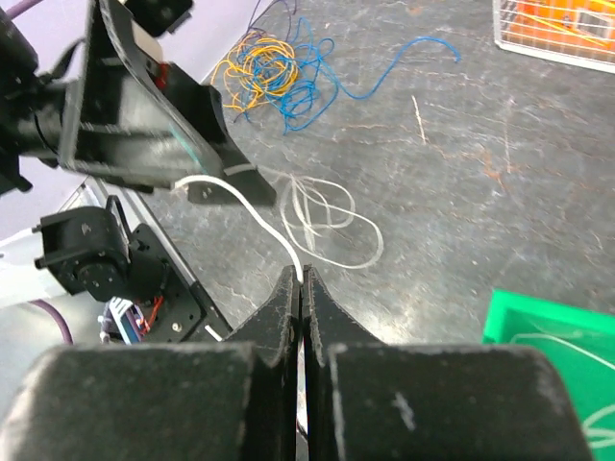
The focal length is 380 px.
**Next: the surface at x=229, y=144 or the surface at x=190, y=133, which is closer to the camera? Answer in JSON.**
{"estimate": "surface at x=190, y=133"}

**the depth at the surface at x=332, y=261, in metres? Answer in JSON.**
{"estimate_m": 0.395}

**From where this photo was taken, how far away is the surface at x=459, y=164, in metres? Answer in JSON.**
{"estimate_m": 0.370}

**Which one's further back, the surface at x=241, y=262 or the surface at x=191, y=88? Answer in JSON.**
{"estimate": "surface at x=241, y=262"}

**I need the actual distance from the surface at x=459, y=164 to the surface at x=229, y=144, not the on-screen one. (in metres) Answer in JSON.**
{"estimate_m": 0.224}

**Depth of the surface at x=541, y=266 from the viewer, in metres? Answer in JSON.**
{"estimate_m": 0.307}

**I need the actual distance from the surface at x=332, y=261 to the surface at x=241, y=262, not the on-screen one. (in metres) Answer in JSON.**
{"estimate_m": 0.117}

